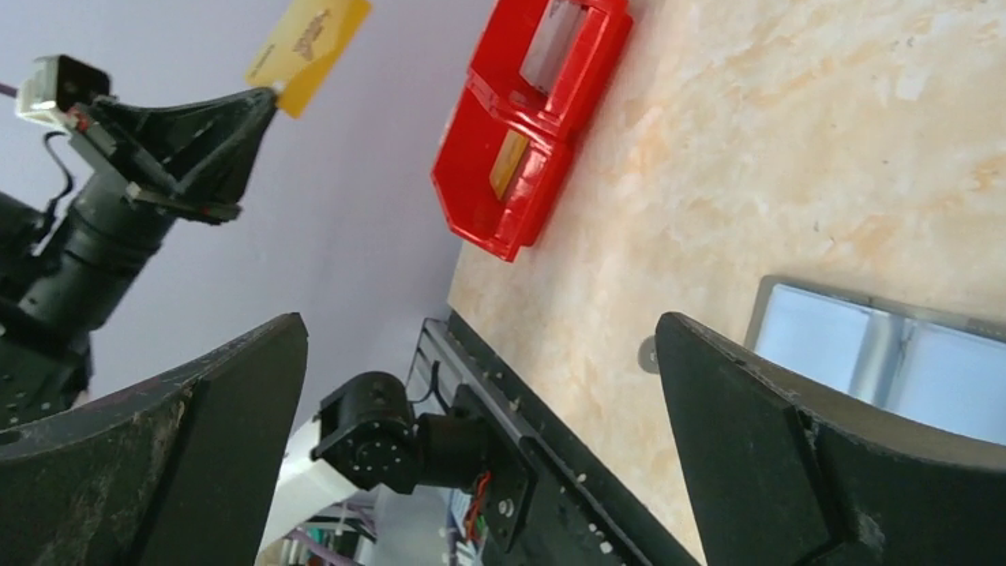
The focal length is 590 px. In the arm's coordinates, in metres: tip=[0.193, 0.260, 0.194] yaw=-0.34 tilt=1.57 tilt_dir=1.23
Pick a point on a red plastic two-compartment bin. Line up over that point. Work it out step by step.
Red plastic two-compartment bin: at (506, 105)
Going straight down, the gripper lands at: (941, 440)
Offset right in the picture ≈ -0.161 m
Offset up in the picture ≈ 0.342 m
Picture right, in the arm's axes = (cos(yaw), sin(yaw)) = (cos(-0.34), sin(-0.34)) = (0.943, -0.333)
Picture up, in the arm's axes = (-sin(yaw), cos(yaw)) = (0.333, 0.943)
Move = offset right · picture right + offset up · picture up = -0.161 · (0.943, -0.333) + 0.342 · (0.333, 0.943) = (-0.038, 0.376) m
New position = tip + move = (0.193, 0.260) + (-0.038, 0.376) = (0.155, 0.636) m
Distance to move = √((-0.038)² + 0.376²) = 0.378 m
Lined up already (within 0.02 m)? 0.378 ≥ 0.02, so no
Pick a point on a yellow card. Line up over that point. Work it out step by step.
Yellow card: at (325, 14)
Going straight down, the gripper lands at: (941, 440)
Offset right in the picture ≈ -0.094 m
Offset up in the picture ≈ 0.260 m
Picture right, in the arm's axes = (cos(yaw), sin(yaw)) = (cos(-0.34), sin(-0.34)) = (0.943, -0.333)
Picture up, in the arm's axes = (-sin(yaw), cos(yaw)) = (0.333, 0.943)
Move = offset right · picture right + offset up · picture up = -0.094 · (0.943, -0.333) + 0.260 · (0.333, 0.943) = (-0.002, 0.276) m
New position = tip + move = (0.193, 0.260) + (-0.002, 0.276) = (0.191, 0.536) m
Distance to move = √((-0.002)² + 0.276²) = 0.276 m
Lined up already (within 0.02 m)? 0.276 ≥ 0.02, so no
